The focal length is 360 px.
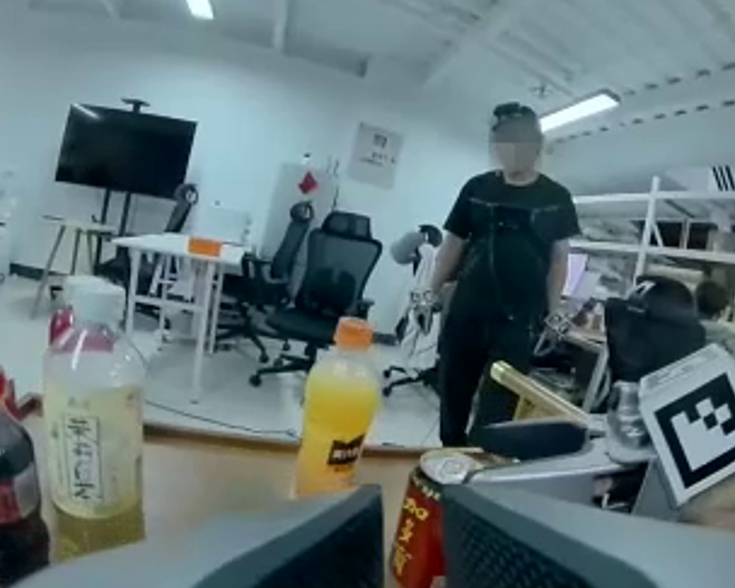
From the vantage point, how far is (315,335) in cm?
210.2

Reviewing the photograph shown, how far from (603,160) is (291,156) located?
3.515 m

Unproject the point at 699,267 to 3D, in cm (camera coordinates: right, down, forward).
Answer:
(241.9, -21.0, 204.8)

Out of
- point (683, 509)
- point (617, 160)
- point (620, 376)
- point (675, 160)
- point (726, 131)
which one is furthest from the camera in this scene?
point (617, 160)

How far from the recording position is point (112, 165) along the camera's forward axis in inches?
111.16

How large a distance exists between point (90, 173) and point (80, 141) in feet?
1.015

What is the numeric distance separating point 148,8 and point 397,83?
275.9 centimetres

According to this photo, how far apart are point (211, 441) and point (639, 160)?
14.599 ft

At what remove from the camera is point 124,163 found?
2.846m

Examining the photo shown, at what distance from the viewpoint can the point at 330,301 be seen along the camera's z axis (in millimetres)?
2457

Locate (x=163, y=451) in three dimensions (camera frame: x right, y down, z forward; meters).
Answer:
(-0.245, 0.184, 0.389)

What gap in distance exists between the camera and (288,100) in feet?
11.401

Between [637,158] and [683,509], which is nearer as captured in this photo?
[683,509]

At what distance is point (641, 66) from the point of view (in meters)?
2.276

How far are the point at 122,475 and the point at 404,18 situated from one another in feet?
11.779

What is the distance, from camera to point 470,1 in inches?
90.08

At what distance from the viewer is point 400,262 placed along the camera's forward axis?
2.517 meters

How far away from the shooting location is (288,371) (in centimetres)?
236.6

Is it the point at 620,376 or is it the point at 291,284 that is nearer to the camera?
the point at 620,376

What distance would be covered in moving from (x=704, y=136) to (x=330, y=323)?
3.736 metres

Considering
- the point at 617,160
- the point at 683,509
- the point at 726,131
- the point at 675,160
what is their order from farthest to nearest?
the point at 617,160
the point at 675,160
the point at 726,131
the point at 683,509

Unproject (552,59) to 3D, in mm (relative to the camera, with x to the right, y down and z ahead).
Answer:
(1608, -2126, 2692)
